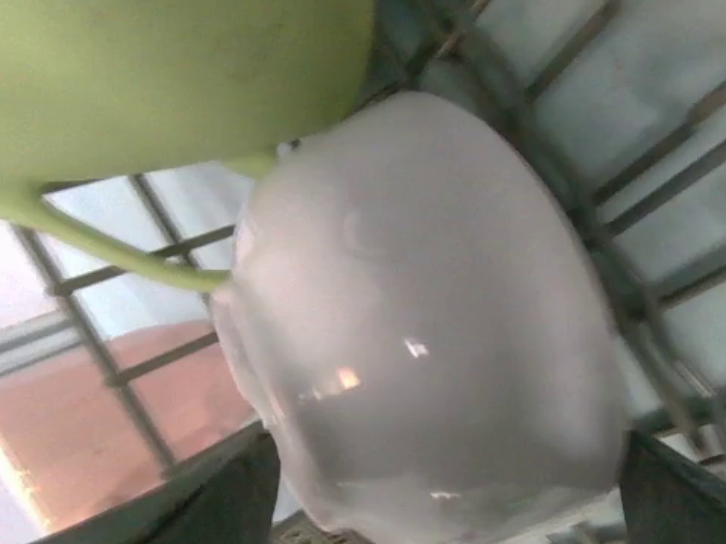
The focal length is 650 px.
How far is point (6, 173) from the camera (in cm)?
12.7
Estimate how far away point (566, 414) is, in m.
0.122
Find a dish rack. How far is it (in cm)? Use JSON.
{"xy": [697, 414], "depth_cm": 15.7}
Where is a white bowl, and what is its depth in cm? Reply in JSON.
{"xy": [413, 318], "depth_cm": 11.8}
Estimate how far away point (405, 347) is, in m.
0.119
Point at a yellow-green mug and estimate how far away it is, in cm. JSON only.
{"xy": [11, 96], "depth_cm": 11.6}
